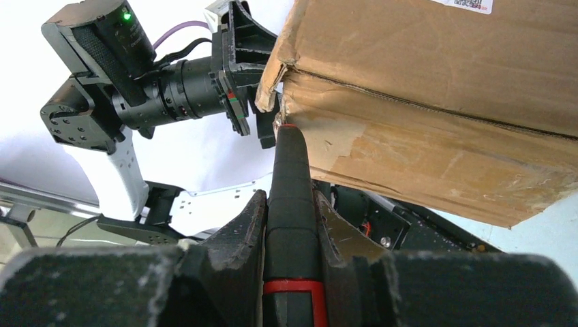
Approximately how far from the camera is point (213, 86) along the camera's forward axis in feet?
0.828

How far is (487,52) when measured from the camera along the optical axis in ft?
0.494

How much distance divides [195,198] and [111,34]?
0.286 metres

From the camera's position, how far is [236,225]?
0.101 m

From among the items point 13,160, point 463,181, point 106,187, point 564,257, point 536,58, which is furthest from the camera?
point 13,160

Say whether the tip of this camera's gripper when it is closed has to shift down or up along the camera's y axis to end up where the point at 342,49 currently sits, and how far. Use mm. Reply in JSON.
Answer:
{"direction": "up", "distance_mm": 78}

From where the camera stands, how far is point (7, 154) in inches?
22.64

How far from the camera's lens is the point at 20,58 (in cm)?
54.8

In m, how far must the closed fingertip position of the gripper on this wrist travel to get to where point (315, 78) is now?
0.069

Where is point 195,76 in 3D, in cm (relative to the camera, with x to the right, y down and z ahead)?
(-9.0, -8.2, 27.4)

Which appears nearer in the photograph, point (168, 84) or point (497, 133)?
point (497, 133)

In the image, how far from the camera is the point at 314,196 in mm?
133

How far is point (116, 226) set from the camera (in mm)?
445

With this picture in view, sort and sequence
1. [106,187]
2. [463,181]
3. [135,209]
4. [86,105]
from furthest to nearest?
1. [135,209]
2. [106,187]
3. [86,105]
4. [463,181]

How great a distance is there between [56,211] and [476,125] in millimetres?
755

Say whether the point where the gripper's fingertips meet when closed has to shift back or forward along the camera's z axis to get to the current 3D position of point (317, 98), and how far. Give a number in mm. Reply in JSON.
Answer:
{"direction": "forward", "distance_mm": 26}

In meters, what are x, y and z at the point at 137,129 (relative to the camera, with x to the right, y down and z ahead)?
(-0.159, -0.036, 0.300)

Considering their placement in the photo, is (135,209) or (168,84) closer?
(168,84)

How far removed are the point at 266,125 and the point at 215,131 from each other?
1.337 ft

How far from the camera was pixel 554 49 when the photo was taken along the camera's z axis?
0.149 metres

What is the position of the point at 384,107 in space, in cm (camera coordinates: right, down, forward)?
(5.3, -3.2, 16.7)

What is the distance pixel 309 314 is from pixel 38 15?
73.6 cm

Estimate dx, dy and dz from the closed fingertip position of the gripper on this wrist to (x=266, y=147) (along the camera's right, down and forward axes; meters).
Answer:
(-0.027, -0.036, 0.171)

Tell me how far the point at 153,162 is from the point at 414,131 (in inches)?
24.51

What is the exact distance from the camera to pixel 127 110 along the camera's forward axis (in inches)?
11.13

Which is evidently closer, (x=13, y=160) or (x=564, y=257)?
(x=564, y=257)

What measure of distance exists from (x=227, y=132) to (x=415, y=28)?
0.582m
